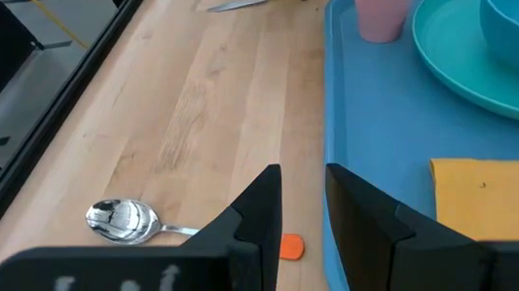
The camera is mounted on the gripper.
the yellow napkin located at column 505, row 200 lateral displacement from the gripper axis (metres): right: 0.18
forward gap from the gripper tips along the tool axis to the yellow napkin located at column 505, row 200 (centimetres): 12
